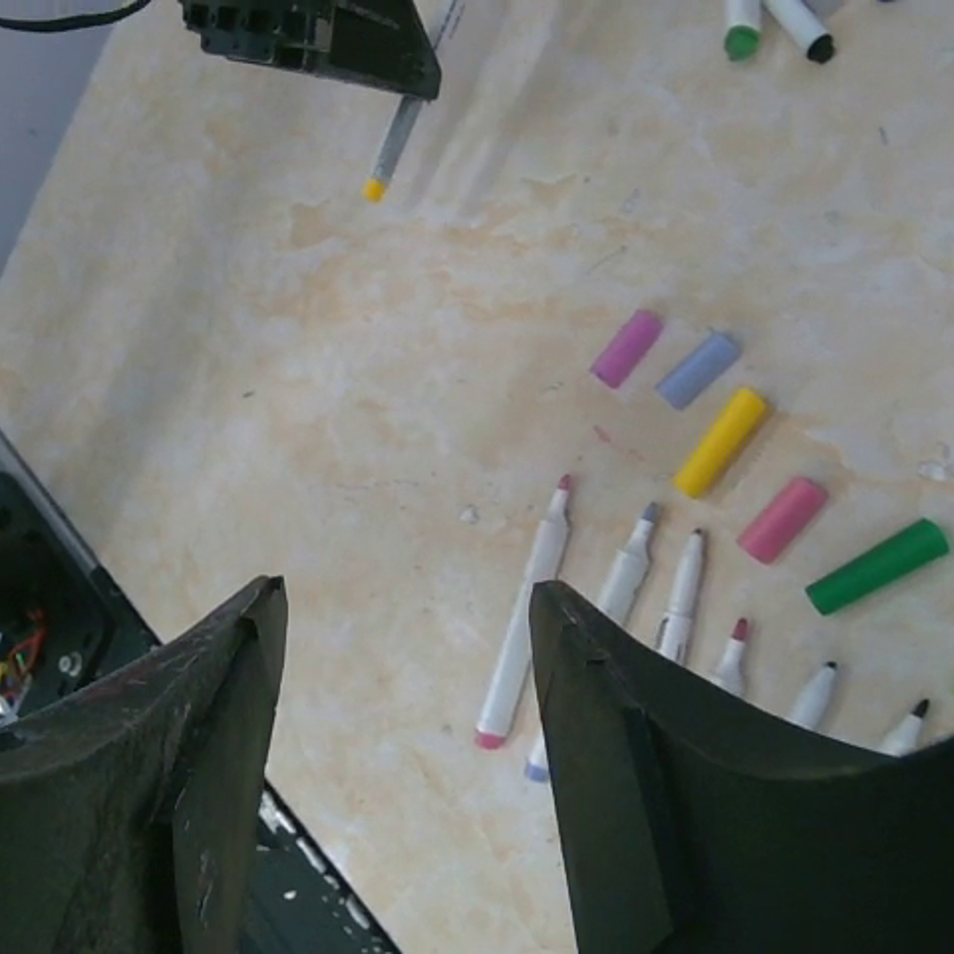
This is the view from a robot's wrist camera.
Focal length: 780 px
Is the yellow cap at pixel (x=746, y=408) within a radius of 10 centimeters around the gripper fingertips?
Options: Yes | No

No

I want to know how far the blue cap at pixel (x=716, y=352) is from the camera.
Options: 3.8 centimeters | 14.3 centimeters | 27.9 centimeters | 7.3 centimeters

27.9 centimeters

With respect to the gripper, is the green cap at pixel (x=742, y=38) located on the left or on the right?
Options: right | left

right

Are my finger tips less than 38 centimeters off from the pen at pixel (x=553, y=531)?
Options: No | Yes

Yes

